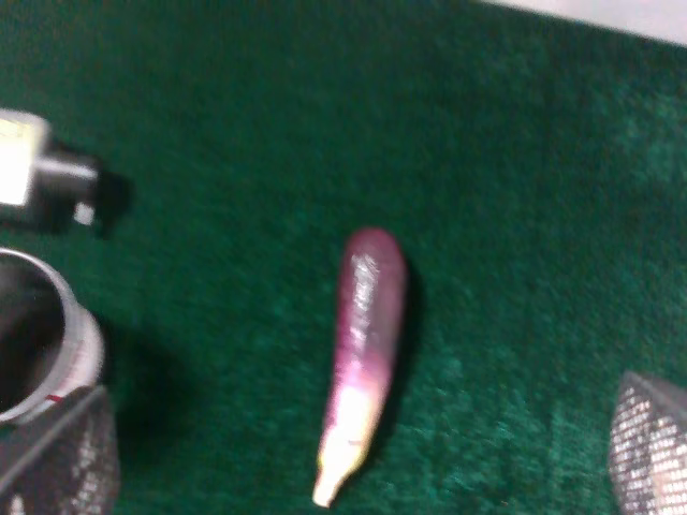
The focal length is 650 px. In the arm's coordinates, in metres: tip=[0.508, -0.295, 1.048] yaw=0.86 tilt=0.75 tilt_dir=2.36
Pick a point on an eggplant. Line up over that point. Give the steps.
Eggplant: at (365, 343)
Where the gripper would land: (300, 476)
Gap right in the image: about 0.037 m
Gap up in the image: about 0.074 m
Image right, in the arm's axes = (cos(yaw), sin(yaw)) = (cos(0.86), sin(0.86)) = (0.652, 0.758)
Image up, in the arm's axes = (-sin(yaw), cos(yaw)) = (-0.758, 0.652)
Move = gap right * image right + gap up * image up = 0.037 * (0.652, 0.758) + 0.074 * (-0.758, 0.652) = (-0.032, 0.076) m
New position = tip + move = (0.508, -0.295) + (-0.032, 0.076) = (0.476, -0.219) m
Length of the move = sqrt((-0.032)^2 + 0.076^2) = 0.082 m
Lined up to begin with (within 0.02 m)? 0.082 >= 0.02, so no
